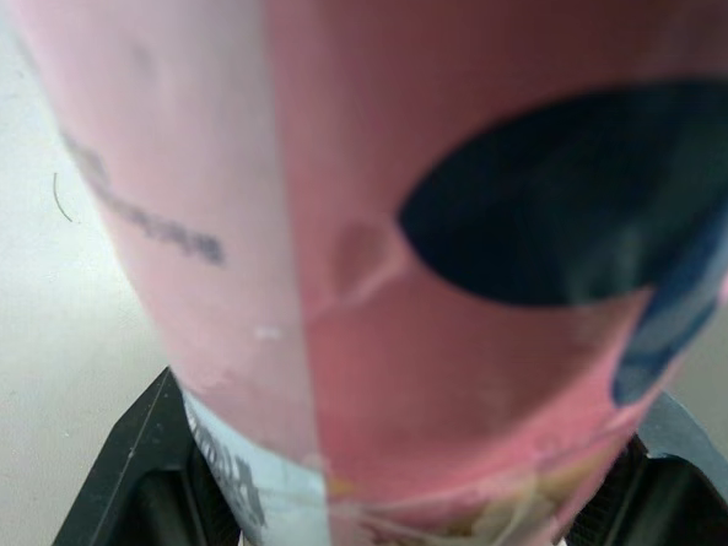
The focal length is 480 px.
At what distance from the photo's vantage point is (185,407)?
0.214 feet

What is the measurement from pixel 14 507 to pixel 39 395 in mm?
23

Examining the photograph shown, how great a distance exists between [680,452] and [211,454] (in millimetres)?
61

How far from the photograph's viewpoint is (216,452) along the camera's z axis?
6.2cm

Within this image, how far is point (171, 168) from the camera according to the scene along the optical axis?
48mm

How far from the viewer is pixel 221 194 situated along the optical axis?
0.046 metres

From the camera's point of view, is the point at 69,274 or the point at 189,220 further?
the point at 69,274

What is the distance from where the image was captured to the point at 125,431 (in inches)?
2.53

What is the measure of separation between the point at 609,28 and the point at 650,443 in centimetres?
5.1

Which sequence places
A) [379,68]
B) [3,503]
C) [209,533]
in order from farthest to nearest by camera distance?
[3,503] > [209,533] > [379,68]

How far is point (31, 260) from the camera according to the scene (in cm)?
11.8

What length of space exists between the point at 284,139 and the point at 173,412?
44 millimetres

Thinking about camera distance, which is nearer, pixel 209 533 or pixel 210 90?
pixel 210 90

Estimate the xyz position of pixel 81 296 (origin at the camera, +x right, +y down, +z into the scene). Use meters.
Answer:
(-0.070, 0.006, 0.116)

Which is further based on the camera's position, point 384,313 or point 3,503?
point 3,503

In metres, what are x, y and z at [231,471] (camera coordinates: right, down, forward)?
(-0.017, 0.026, 0.061)

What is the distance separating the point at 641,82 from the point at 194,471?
0.068 m

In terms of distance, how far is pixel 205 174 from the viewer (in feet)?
0.151

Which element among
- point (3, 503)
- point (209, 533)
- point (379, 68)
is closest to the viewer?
point (379, 68)

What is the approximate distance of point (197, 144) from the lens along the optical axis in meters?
0.045

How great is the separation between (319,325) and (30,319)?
0.323ft

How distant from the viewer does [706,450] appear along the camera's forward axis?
6.3cm

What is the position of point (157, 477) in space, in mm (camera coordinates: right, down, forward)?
(-26, 26, 60)
